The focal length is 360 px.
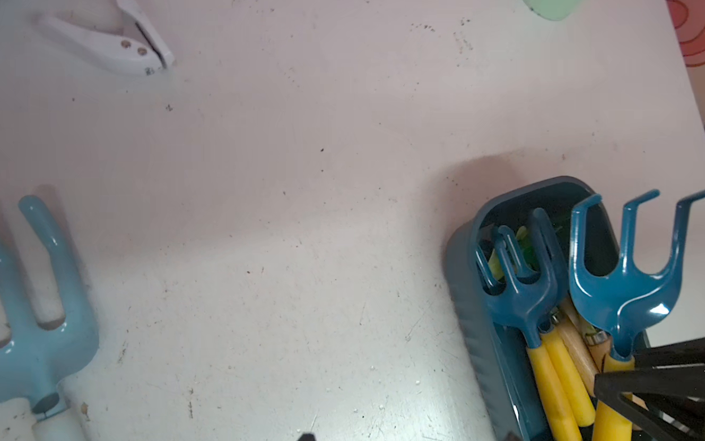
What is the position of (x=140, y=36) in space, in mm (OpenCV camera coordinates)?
(-138, -113, 275)

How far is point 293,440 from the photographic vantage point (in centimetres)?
25.7

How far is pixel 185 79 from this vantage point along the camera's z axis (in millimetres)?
295

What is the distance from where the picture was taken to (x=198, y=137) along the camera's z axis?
0.288 metres

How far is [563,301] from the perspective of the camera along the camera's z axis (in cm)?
30.8

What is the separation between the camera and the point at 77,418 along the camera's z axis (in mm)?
226

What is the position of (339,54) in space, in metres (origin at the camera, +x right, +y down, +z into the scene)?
(-0.008, -0.137, 0.336)

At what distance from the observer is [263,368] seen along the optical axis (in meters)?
0.263

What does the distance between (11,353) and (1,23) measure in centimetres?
19.3

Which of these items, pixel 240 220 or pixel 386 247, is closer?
pixel 240 220

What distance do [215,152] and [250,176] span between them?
0.029 metres

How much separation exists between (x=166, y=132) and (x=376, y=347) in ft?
0.709

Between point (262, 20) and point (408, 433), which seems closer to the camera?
point (408, 433)

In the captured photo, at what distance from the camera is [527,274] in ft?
0.978

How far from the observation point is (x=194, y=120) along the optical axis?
0.952 feet

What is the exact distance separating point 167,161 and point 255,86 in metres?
0.086

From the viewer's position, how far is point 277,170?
298 mm

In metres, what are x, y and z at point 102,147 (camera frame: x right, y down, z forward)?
(-0.163, -0.043, 0.271)

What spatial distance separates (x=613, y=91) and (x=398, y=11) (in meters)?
0.305

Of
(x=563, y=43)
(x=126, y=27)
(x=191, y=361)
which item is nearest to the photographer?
(x=191, y=361)

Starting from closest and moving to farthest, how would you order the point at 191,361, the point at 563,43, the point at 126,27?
the point at 191,361, the point at 126,27, the point at 563,43

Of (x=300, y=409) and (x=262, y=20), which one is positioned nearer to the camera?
(x=300, y=409)

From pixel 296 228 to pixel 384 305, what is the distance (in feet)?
0.304
